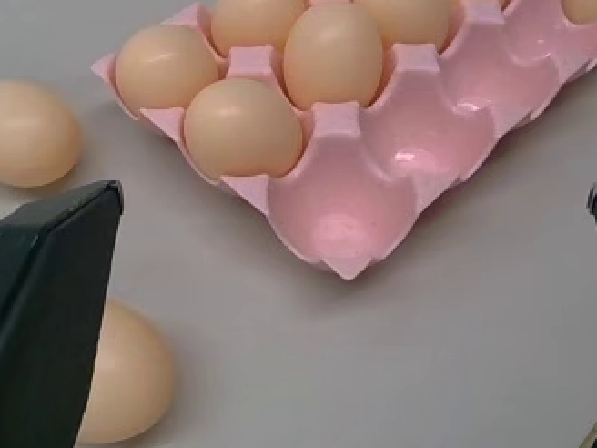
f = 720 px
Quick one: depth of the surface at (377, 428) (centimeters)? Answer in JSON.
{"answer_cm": 20.2}
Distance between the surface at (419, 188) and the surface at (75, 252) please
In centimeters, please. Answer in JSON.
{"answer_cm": 17.0}
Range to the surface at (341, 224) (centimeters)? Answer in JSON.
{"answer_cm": 24.1}
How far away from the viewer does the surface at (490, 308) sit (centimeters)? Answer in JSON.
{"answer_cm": 22.8}
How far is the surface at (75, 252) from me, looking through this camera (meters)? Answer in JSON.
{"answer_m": 0.083}
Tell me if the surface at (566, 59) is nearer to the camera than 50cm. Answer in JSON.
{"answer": true}
